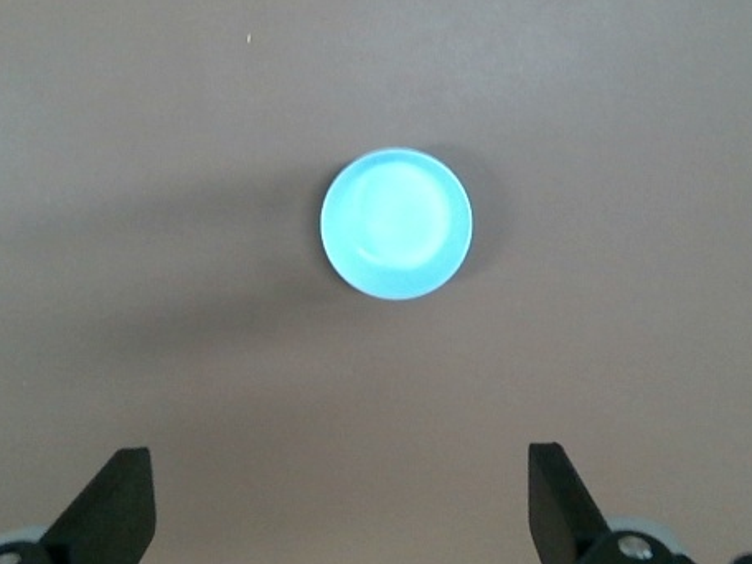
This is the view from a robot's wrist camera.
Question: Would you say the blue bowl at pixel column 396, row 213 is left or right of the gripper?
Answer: Right.

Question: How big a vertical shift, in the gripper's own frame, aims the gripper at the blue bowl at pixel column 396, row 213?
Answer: 2.4 centimeters up.

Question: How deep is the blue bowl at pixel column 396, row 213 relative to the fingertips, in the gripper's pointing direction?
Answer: 38.6 centimeters.

